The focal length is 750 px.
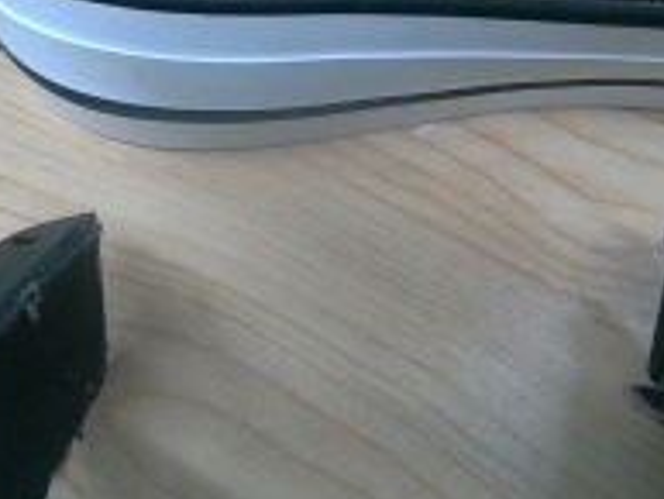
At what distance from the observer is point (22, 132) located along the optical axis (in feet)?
0.396

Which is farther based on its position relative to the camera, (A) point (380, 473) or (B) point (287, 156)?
(B) point (287, 156)

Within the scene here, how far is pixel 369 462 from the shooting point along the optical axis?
0.099 m

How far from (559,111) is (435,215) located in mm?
30

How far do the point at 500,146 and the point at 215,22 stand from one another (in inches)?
2.00

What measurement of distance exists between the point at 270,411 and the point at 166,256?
0.028 m

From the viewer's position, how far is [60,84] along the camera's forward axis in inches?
4.29

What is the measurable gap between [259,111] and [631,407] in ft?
0.220

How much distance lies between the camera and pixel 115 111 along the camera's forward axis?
0.364 ft

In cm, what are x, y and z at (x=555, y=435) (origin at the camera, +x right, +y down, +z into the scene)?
(3.0, 2.5, 10.1)

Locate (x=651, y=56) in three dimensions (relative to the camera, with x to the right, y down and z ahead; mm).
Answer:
(43, -26, 101)

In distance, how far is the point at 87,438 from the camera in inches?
3.90

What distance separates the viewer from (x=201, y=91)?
0.344 feet

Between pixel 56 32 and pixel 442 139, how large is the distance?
6.1 centimetres

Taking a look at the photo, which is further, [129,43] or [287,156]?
[287,156]

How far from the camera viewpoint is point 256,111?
0.112m

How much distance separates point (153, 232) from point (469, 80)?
2.05 inches

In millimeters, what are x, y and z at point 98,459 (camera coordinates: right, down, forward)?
(-31, 28, 98)

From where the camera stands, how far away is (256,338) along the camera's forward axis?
0.348ft

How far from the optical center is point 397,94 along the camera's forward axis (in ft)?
0.359
